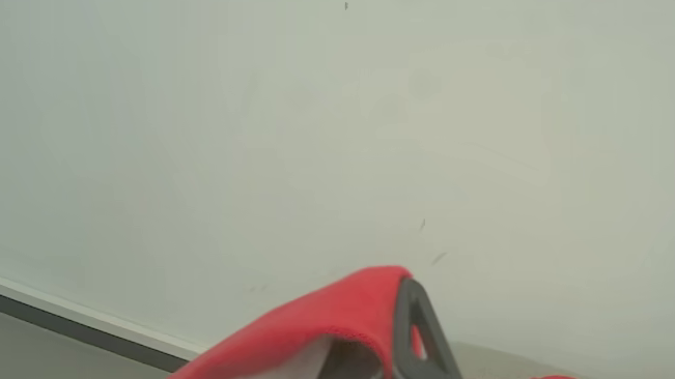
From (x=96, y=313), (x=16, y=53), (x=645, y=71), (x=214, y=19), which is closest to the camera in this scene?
(x=645, y=71)

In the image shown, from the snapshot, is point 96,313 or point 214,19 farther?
point 96,313

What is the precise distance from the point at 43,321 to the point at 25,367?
8.3cm

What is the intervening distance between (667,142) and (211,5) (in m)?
0.500

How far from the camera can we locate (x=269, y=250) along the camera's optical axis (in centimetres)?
67.0

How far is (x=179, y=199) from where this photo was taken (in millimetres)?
685

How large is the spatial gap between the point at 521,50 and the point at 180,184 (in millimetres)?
436

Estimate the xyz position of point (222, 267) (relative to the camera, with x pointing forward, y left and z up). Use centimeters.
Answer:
(70.0, 15.5, -10.7)

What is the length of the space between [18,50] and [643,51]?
2.319 ft

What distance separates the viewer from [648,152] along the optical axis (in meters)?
0.496

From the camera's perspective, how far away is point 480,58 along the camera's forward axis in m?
0.525

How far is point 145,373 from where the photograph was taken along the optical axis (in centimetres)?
78.0

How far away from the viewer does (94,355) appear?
801mm

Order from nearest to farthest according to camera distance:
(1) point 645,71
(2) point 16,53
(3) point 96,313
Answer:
1. (1) point 645,71
2. (2) point 16,53
3. (3) point 96,313

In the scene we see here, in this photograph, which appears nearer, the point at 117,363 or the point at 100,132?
the point at 100,132

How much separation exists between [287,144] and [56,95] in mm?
301

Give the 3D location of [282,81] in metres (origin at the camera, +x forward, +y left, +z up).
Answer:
(0.598, 0.058, 0.116)

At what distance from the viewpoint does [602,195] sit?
0.522m

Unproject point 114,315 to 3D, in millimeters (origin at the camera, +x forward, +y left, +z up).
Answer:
(785, 336, -192)

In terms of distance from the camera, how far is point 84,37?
0.654 m

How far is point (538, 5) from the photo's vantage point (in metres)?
0.493

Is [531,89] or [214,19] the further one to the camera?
[214,19]

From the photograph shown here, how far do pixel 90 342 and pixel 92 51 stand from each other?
1.444ft
